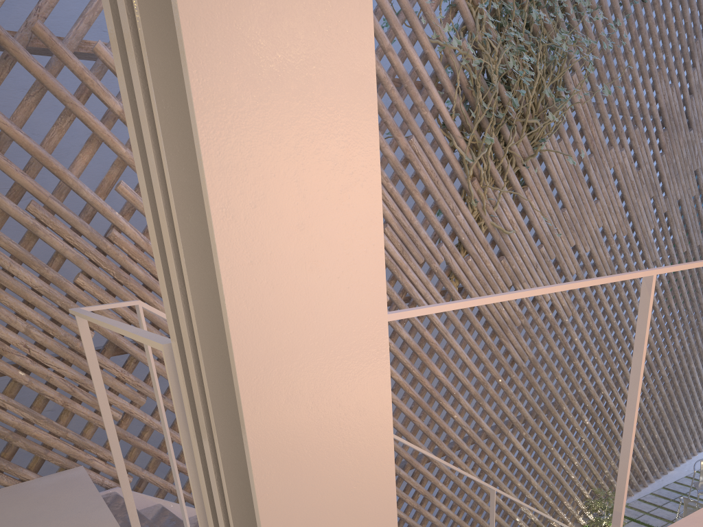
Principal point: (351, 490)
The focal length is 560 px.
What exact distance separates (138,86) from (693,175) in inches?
166

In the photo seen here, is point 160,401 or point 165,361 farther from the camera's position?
point 160,401

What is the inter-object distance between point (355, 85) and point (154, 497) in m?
1.60

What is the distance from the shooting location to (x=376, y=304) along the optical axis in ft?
1.62

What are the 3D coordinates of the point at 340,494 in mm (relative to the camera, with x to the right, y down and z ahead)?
(-11, 4, 536)

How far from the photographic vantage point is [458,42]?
2.06 meters

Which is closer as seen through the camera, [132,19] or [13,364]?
[132,19]

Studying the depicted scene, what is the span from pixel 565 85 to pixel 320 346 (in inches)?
120

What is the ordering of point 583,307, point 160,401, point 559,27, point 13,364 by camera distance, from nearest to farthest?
point 160,401 → point 13,364 → point 559,27 → point 583,307

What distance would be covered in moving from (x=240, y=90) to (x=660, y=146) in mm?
3909

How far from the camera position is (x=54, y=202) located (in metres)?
1.47

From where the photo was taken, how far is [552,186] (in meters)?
2.81

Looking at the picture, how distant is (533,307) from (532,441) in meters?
0.74

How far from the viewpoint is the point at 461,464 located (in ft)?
9.40

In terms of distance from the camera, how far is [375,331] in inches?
19.7

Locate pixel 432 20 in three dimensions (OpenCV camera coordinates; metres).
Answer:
(0.29, -1.70, 2.05)

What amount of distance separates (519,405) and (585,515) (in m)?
1.43

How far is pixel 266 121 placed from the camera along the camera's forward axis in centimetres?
40

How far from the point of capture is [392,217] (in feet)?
7.11

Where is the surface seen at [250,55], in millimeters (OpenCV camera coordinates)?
(-68, -292, 380)

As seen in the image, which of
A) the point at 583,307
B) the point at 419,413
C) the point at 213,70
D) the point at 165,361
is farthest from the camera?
the point at 419,413

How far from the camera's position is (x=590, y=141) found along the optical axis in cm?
281

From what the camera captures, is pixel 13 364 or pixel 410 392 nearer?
pixel 13 364
